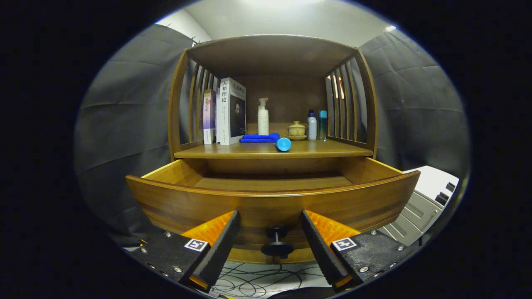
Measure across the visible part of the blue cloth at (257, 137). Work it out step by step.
True size ≈ 14.2 cm
Edge pixels: (241, 138), (279, 137)
Apparent size = sqrt((279 - 241)^2 + (138 - 137)^2) = 38 px
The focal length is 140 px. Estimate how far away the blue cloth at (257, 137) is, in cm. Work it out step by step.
Depth = focal length * true size / apparent size = 140 * 14.2 / 38 = 52.3 cm
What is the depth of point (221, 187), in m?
0.361
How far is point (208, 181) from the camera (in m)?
0.391
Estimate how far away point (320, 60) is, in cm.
37.0
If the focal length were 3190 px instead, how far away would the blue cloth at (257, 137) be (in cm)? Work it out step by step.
Depth = focal length * true size / apparent size = 3190 * 14.2 / 38 = 1192.1 cm
